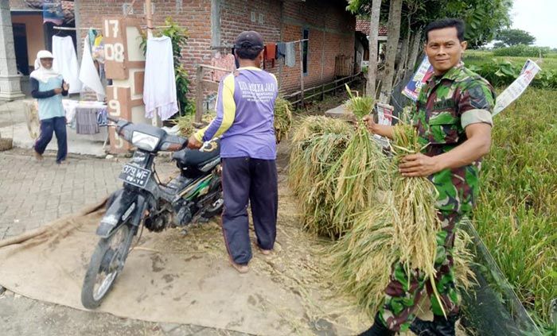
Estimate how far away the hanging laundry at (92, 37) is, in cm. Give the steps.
Edges: (95, 29), (91, 46)
Actual size ≈ 32.4 cm
Size in pixels = √((95 - 91)² + (46 - 29)²) = 17 px
Focal length ≈ 430 px
Depth = focal length · actual size / size in pixels = 430 · 32.4 / 17 = 819.5 cm
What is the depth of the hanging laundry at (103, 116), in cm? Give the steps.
Edges: (101, 108), (103, 126)
Actual size ≈ 13.7 cm
Size in pixels = √((103 - 101)² + (126 - 108)²) = 18 px
Depth = focal length · actual size / size in pixels = 430 · 13.7 / 18 = 327.3 cm
